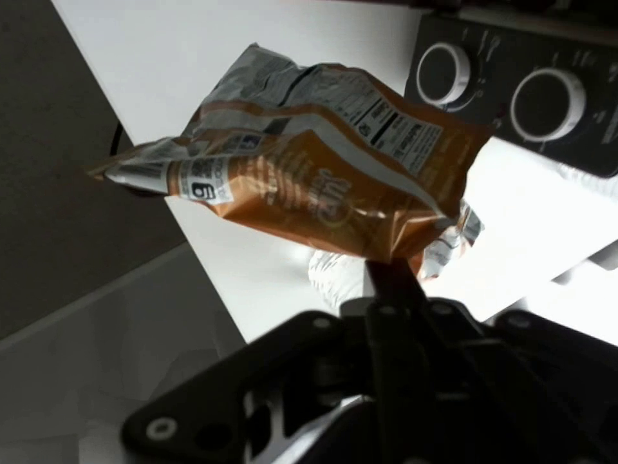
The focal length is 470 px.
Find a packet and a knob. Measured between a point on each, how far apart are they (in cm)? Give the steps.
Packet: at (327, 163), depth ≈ 15.3 cm
Knob: at (550, 94), depth ≈ 28.8 cm
Gap across the image ≈ 15.6 cm
Depth gap = 28.8 - 15.3 = 13.5 cm
Straight-line distance = sqrt(gap across the image^2 + depth gap^2) = sqrt(15.6^2 + 13.5^2) = 20.6 cm
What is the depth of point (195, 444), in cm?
8.4
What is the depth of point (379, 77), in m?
0.415
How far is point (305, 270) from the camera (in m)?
0.493
